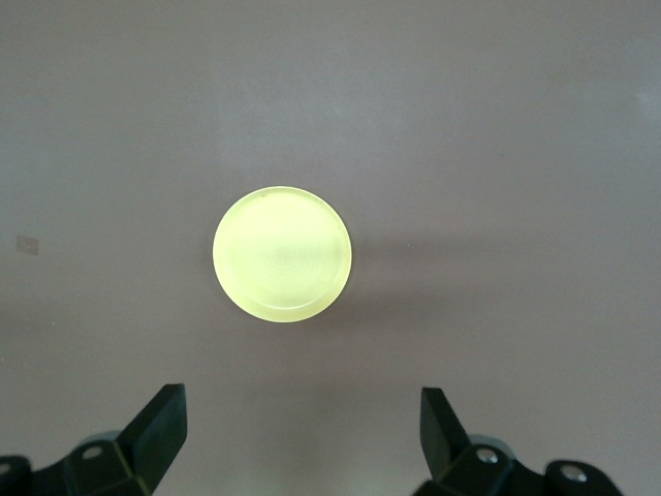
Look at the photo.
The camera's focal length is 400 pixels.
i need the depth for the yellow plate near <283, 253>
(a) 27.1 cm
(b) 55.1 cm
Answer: b
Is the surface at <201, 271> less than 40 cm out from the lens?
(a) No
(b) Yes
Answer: a
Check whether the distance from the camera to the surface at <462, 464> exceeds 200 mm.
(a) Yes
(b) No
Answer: b
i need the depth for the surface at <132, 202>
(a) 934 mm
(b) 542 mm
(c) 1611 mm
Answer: b
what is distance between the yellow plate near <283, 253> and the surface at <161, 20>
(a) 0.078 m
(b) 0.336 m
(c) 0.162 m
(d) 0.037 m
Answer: b
